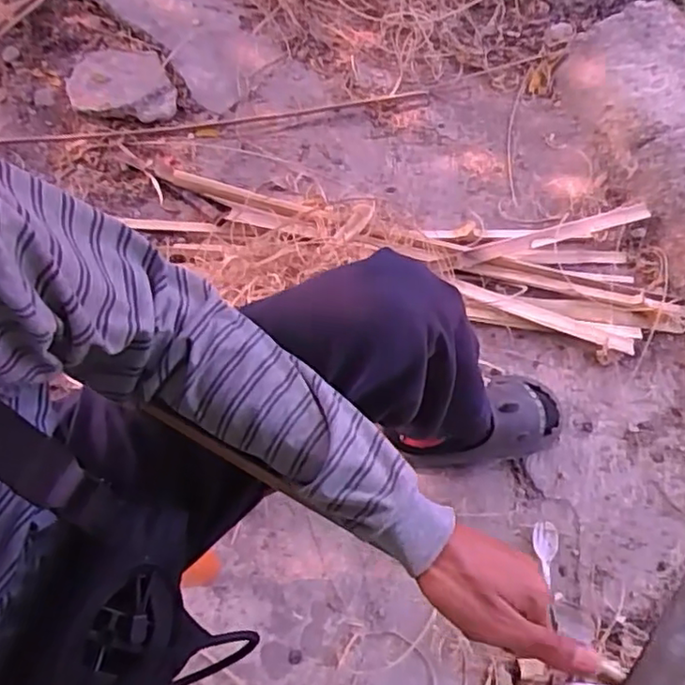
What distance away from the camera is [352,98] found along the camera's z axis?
52.81 inches

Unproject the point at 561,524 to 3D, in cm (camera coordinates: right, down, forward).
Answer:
(33.4, 27.7, 95.5)

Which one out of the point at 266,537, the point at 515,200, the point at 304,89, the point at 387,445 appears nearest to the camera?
the point at 387,445

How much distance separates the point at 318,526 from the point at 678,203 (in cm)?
85.8

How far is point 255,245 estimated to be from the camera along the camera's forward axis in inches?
42.41

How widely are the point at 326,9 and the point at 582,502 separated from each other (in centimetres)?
121.4

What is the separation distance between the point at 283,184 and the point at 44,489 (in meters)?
0.95

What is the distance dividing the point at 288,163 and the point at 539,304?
1.841 ft

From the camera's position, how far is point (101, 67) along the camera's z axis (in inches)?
53.42

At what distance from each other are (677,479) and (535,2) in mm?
1079

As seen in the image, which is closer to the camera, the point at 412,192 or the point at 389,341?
the point at 389,341

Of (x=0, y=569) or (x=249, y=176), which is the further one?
(x=249, y=176)

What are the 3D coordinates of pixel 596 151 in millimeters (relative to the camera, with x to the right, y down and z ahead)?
(508, -382, 1256)

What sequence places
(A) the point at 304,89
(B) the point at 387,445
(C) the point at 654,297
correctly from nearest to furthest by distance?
(B) the point at 387,445, (C) the point at 654,297, (A) the point at 304,89

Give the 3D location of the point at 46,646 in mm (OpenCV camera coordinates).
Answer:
(-197, 203, 418)

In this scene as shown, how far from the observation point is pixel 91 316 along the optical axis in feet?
1.35

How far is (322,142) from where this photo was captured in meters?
1.31

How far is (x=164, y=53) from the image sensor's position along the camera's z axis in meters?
1.37

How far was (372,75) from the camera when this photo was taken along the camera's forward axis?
1.38m

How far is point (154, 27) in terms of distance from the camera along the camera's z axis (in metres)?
1.38

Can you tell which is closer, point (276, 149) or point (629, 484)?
point (629, 484)

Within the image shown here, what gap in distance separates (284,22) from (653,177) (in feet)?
2.86

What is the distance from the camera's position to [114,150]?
4.186 feet
